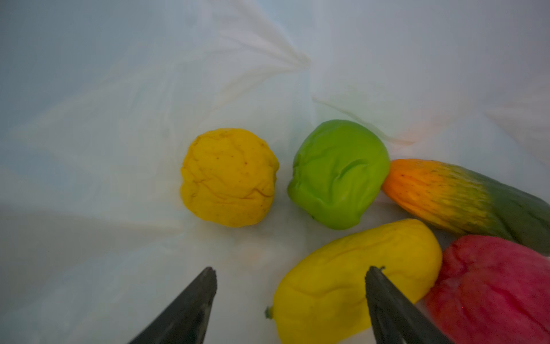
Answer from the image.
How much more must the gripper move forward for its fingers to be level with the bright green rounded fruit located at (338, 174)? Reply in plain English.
In the pointing direction, the distance still to close between the jaws and the bright green rounded fruit located at (338, 174) is 4.6 centimeters.

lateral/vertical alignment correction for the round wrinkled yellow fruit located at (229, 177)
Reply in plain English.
The alignment correction needed for the round wrinkled yellow fruit located at (229, 177) in the tool frame is 3.7 centimeters left and 2.6 centimeters up.

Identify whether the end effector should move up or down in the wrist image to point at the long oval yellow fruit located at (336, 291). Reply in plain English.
To point right at the long oval yellow fruit located at (336, 291), the image-frame shift for the gripper is down.

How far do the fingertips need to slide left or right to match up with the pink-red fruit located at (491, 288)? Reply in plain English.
The lateral move that lines the hand up with the pink-red fruit located at (491, 288) is 10.4 centimeters right.

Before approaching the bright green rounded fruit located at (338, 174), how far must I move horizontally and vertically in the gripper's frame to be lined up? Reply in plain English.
The sideways and vertical offset from the gripper's axis to the bright green rounded fruit located at (338, 174) is 3.3 centimeters right and 2.8 centimeters up.

